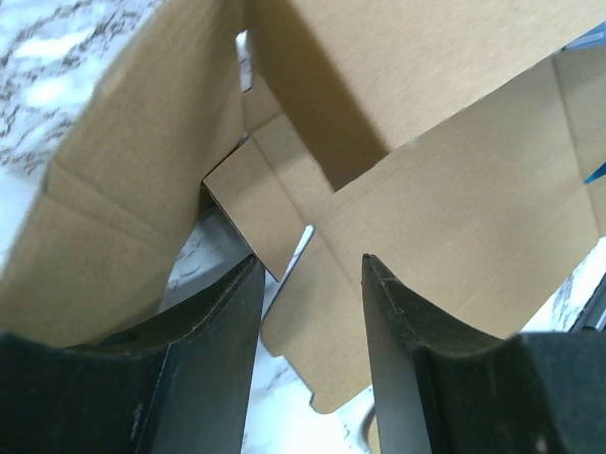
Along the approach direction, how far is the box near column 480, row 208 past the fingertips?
7 centimetres

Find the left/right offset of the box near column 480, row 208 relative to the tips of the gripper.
Right by 9 centimetres

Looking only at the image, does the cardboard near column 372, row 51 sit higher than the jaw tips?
Yes

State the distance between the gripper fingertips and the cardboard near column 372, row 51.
9 centimetres

